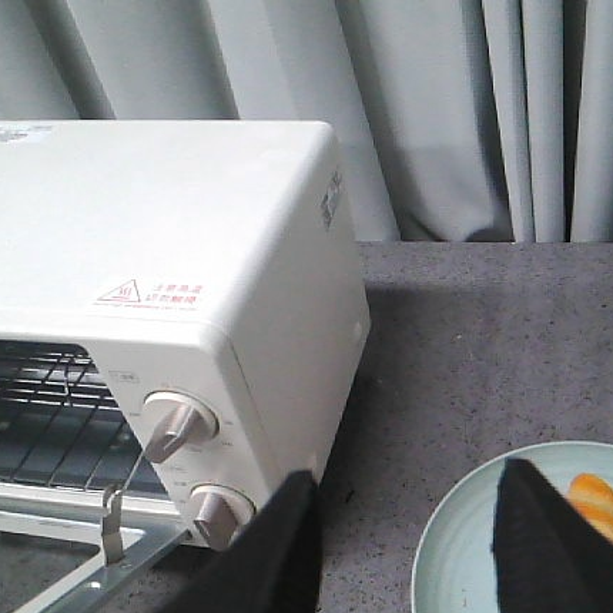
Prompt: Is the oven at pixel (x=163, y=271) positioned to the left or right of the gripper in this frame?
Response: Left.

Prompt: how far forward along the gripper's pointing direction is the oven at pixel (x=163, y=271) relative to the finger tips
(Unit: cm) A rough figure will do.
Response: 23cm.

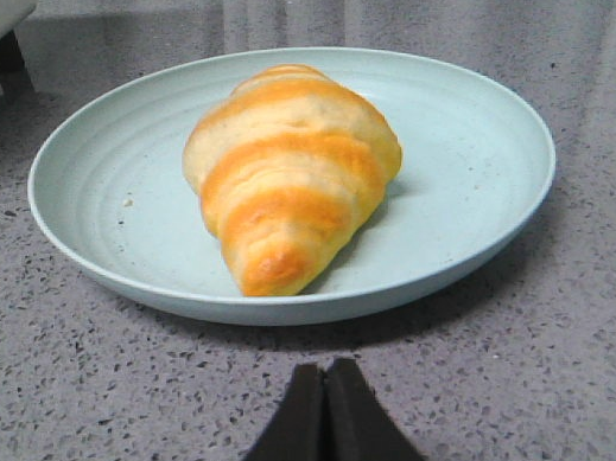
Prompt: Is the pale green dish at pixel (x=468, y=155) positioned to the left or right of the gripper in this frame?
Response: Right.

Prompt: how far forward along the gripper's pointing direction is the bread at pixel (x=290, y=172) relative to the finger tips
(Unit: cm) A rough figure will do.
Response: 9cm.

